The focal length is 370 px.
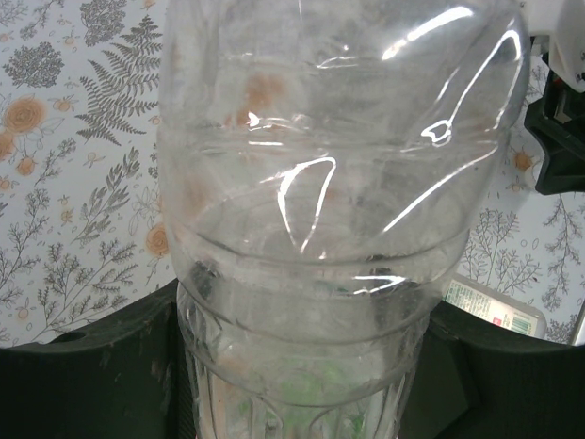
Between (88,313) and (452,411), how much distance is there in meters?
0.35

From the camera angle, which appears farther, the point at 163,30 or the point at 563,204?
the point at 163,30

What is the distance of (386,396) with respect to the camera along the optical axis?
9.1 cm

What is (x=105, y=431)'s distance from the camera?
65mm

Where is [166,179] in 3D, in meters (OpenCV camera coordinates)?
(-0.126, -0.040, 0.366)

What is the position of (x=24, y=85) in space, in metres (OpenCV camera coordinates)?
(-0.287, -0.144, 0.392)

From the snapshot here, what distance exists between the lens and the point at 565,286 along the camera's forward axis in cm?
34.2

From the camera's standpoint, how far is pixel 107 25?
0.41m

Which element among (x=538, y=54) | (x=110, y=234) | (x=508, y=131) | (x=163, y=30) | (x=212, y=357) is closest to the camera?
(x=212, y=357)

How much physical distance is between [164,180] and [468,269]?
0.31 m

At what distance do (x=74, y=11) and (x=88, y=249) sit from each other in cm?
27.8

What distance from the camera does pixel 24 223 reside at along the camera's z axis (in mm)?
355

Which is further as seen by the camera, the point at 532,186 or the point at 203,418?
the point at 532,186

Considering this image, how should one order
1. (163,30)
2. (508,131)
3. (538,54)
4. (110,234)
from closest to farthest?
1. (538,54)
2. (110,234)
3. (508,131)
4. (163,30)

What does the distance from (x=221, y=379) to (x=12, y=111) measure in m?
0.43

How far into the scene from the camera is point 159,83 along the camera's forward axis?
1.285ft

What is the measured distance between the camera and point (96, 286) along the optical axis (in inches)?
13.41

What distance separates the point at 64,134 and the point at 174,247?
0.17 metres

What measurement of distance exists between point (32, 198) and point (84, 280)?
0.334ft

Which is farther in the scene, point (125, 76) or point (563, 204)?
point (125, 76)

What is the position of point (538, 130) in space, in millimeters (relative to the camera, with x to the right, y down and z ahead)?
(175, -63, 260)

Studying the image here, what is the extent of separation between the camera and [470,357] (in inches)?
2.57

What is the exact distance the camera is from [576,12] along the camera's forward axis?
0.24m
